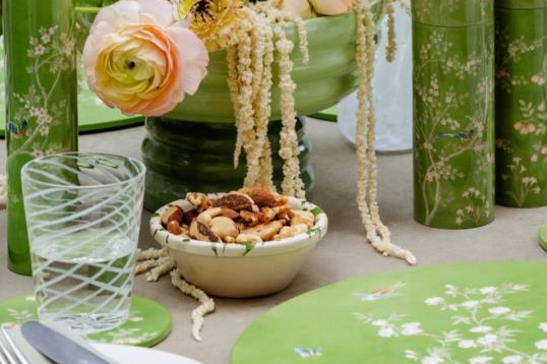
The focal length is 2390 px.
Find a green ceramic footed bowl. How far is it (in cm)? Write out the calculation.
Pixel: (308, 76)
Edge pixels: (170, 119), (381, 13)
Apparent size = √((381 - 170)² + (119 - 13)²) = 236 px
Real size ≈ 14.6 cm
Distance from the camera = focal length × real size / apparent size = 2390 × 14.6 / 236 = 147.9 cm
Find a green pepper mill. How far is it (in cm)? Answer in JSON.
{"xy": [452, 69], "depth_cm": 148.1}
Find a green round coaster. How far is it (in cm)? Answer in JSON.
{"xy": [129, 332], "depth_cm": 134.5}
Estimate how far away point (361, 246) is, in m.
1.481
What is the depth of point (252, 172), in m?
1.456
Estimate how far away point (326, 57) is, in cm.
147.5
